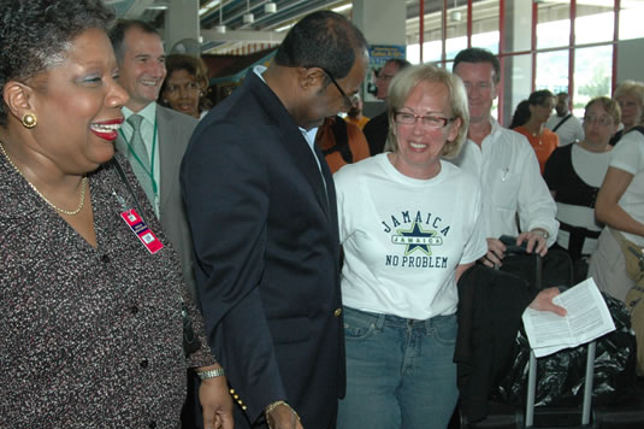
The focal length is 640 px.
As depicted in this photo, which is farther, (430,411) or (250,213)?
(430,411)

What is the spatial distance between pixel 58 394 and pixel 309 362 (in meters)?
0.68

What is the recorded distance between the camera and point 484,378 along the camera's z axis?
6.91 feet

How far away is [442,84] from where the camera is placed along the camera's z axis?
2108mm

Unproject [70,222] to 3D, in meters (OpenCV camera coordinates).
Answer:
(-0.51, 0.02, 1.29)

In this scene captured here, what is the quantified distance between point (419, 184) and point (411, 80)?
1.16ft

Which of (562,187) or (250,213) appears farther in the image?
(562,187)

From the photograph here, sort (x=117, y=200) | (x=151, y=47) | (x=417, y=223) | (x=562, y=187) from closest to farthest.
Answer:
(x=117, y=200)
(x=417, y=223)
(x=151, y=47)
(x=562, y=187)

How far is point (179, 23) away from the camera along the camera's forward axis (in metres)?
12.0

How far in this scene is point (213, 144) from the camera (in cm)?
151

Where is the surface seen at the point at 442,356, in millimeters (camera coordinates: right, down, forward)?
(383, 450, 2030)

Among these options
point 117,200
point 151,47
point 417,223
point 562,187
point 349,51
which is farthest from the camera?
point 562,187

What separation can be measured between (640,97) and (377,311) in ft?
14.0

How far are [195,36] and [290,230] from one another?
1131 cm

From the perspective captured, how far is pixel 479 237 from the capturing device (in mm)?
2160

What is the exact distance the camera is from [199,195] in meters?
1.49

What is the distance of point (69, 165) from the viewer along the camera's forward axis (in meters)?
1.25

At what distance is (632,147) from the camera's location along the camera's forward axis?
10.3 ft

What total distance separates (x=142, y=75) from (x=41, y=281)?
1.49 meters

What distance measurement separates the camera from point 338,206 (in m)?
2.03

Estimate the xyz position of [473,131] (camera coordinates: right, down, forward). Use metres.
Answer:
(0.69, -0.38, 2.91)

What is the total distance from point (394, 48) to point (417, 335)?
347 inches

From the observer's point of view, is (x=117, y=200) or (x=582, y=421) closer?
(x=117, y=200)
